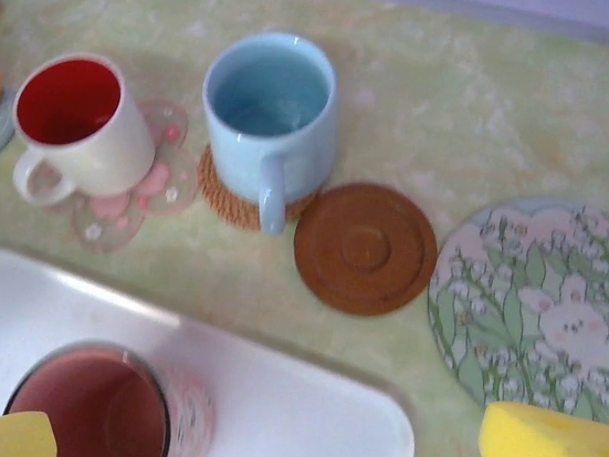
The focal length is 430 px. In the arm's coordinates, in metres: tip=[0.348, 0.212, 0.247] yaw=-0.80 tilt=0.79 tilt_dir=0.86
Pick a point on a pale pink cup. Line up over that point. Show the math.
Pale pink cup: pixel (130, 421)
Going straight down, the gripper lands at: (297, 420)
Offset right in the picture ≈ -0.120 m
Offset up in the picture ≈ 0.002 m
Picture right, in the arm's axes = (cos(yaw), sin(yaw)) = (cos(-0.80), sin(-0.80)) = (0.697, -0.717)
Picture up, in the arm's axes = (-sin(yaw), cos(yaw)) = (0.717, 0.697)
Move = offset right × picture right + offset up × picture up = -0.120 × (0.697, -0.717) + 0.002 × (0.717, 0.697) = (-0.082, 0.087) m
New position = tip + move = (0.348, 0.212) + (-0.082, 0.087) = (0.266, 0.299) m
Length of the move = √((-0.082)² + 0.087²) = 0.120 m
Lined up to begin with (within 0.02 m)? 0.120 ≥ 0.02, so no
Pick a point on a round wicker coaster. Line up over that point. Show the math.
Round wicker coaster: pixel (239, 213)
Going straight down, the gripper lands at: (297, 420)
Offset right in the picture ≈ -0.040 m
Offset up in the picture ≈ 0.163 m
Picture right, in the arm's axes = (cos(yaw), sin(yaw)) = (cos(-0.80), sin(-0.80)) = (0.697, -0.717)
Picture up, in the arm's axes = (-sin(yaw), cos(yaw)) = (0.717, 0.697)
Move = offset right × picture right + offset up × picture up = -0.040 × (0.697, -0.717) + 0.163 × (0.717, 0.697) = (0.089, 0.142) m
New position = tip + move = (0.348, 0.212) + (0.089, 0.142) = (0.437, 0.354) m
Length of the move = √(0.089² + 0.142²) = 0.168 m
Lined up to begin with (within 0.02 m)? 0.168 ≥ 0.02, so no
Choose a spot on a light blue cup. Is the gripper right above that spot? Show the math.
Light blue cup: pixel (269, 94)
Going straight down, the gripper lands at: (297, 420)
Offset right in the picture ≈ -0.009 m
Offset up in the picture ≈ 0.247 m
Picture right, in the arm's axes = (cos(yaw), sin(yaw)) = (cos(-0.80), sin(-0.80)) = (0.697, -0.717)
Picture up, in the arm's axes = (-sin(yaw), cos(yaw)) = (0.717, 0.697)
Move = offset right × picture right + offset up × picture up = -0.009 × (0.697, -0.717) + 0.247 × (0.717, 0.697) = (0.171, 0.179) m
New position = tip + move = (0.348, 0.212) + (0.171, 0.179) = (0.519, 0.391) m
Length of the move = √(0.171² + 0.179²) = 0.248 m
Lined up (within 0.02 m)? 0.248 ≥ 0.02, so no
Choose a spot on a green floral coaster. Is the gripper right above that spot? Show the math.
Green floral coaster: pixel (518, 291)
Going straight down, the gripper lands at: (297, 420)
Offset right in the picture ≈ 0.171 m
Offset up in the picture ≈ 0.087 m
Picture right, in the arm's axes = (cos(yaw), sin(yaw)) = (cos(-0.80), sin(-0.80)) = (0.697, -0.717)
Picture up, in the arm's axes = (-sin(yaw), cos(yaw)) = (0.717, 0.697)
Move = offset right × picture right + offset up × picture up = 0.171 × (0.697, -0.717) + 0.087 × (0.717, 0.697) = (0.182, -0.062) m
New position = tip + move = (0.348, 0.212) + (0.182, -0.062) = (0.530, 0.150) m
Length of the move = √(0.182² + (-0.062)²) = 0.192 m
Lined up (within 0.02 m)? 0.192 ≥ 0.02, so no
